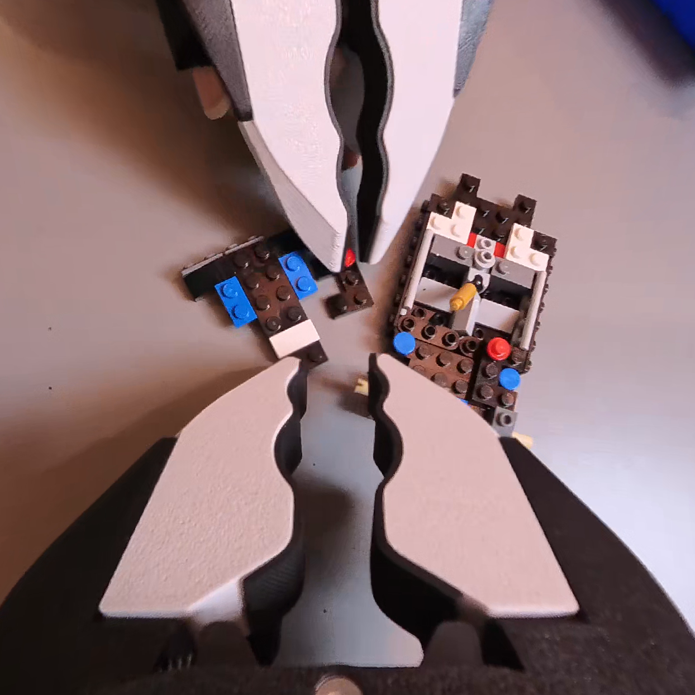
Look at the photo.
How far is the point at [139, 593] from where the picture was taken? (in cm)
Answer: Approx. 6 cm
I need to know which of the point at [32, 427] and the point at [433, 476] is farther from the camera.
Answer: The point at [32, 427]
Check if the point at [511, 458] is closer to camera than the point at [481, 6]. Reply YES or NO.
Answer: YES
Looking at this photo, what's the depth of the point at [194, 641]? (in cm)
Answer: Approx. 6 cm
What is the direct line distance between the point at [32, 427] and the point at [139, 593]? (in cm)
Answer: Approx. 11 cm
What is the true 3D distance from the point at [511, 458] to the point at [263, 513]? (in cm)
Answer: Approx. 5 cm
